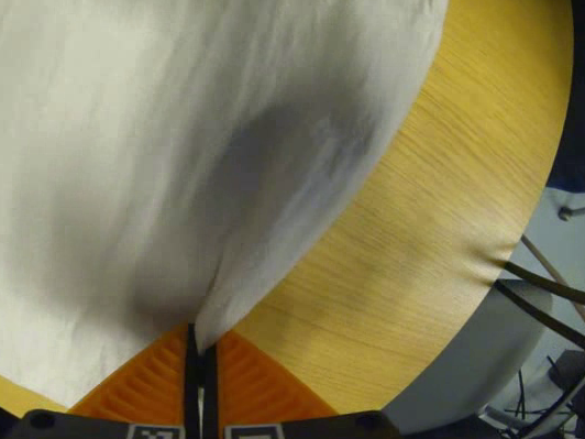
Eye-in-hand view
The distance from the camera to point [446, 317] comes out to 15.8 cm.
The distance from the camera to point [400, 103] comes out to 12.5 cm.
The distance from the camera to point [433, 15] comes out to 11.2 cm.
The distance from the camera to point [253, 259] comes out to 12.7 cm.
The distance from the camera to point [86, 247] comes out to 11.4 cm.
The distance from the camera to point [273, 343] comes out to 14.1 cm.
The distance from the camera to point [191, 280] is 12.7 cm.
